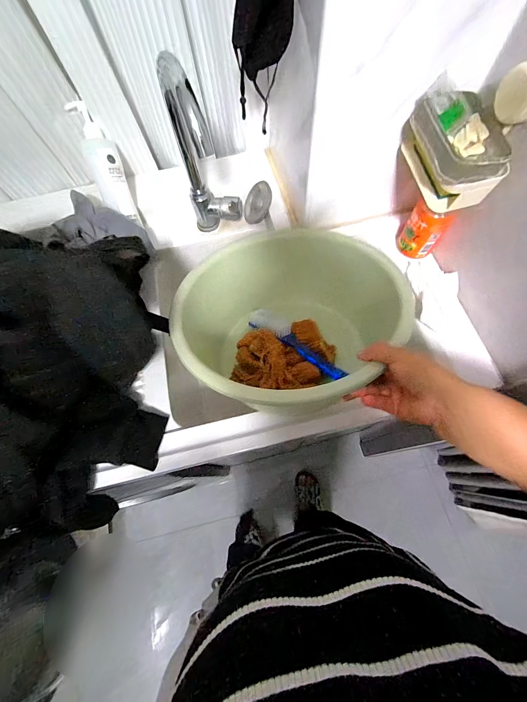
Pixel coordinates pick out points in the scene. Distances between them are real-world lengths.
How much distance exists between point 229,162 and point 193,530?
146.7 cm

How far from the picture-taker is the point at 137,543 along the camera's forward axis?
1.320m

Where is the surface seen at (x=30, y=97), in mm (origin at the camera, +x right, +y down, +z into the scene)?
(-389, -424, 508)

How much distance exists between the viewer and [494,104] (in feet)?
1.253

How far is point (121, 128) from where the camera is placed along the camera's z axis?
0.583 metres

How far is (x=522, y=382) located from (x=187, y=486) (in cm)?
83.3

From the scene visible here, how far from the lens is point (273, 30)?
37.7 centimetres

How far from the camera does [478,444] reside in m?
0.292

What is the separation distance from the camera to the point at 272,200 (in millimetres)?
619

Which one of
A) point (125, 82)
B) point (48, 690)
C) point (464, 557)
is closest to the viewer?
point (125, 82)

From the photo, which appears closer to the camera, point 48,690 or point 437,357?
point 437,357

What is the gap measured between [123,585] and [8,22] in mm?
1643

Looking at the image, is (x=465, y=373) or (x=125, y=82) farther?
(x=125, y=82)

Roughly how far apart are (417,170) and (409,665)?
54.3 centimetres

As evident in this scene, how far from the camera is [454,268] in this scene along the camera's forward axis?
540mm

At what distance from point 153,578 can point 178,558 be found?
0.115 m

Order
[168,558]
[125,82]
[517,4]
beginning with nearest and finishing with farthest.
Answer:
[517,4], [125,82], [168,558]

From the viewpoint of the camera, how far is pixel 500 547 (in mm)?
1050

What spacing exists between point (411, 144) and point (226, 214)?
336 mm

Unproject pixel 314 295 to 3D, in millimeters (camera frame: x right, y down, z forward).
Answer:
(101, -112, 612)

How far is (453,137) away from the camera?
40.4 cm

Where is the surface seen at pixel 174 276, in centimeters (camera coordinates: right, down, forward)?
(-19.3, -16.2, 65.9)
